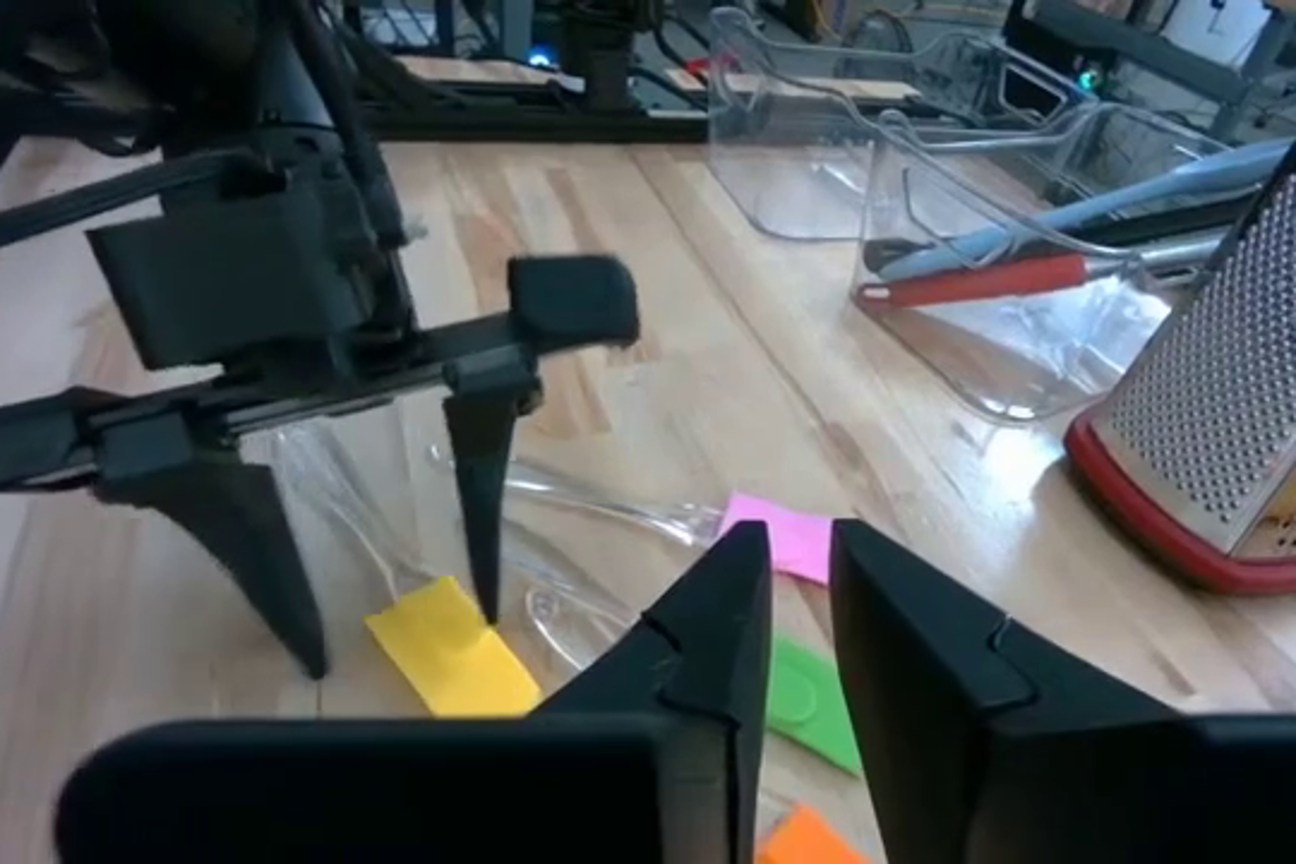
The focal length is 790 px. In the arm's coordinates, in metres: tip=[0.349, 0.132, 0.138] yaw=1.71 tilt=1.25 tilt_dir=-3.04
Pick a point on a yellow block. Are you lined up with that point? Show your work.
Yellow block: pixel (452, 649)
Where the gripper would land if lowered straight down: below the picture
Error right in the picture ≈ -0.092 m
Error up in the picture ≈ 0.081 m
Picture right, in the arm's axes = (cos(yaw), sin(yaw)) = (cos(1.71), sin(1.71)) = (-0.139, 0.990)
Picture up, in the arm's axes = (-sin(yaw), cos(yaw)) = (-0.990, -0.139)
Move = error right × picture right + error up × picture up = -0.092 × (-0.139, 0.990) + 0.081 × (-0.990, -0.139) = (-0.067, -0.102) m
New position = tip + move = (0.349, 0.132) + (-0.067, -0.102) = (0.282, 0.030) m
Length of the move = √((-0.067)² + (-0.102)²) = 0.122 m
Lined up (within 0.02 m)? 0.122 ≥ 0.02, so no
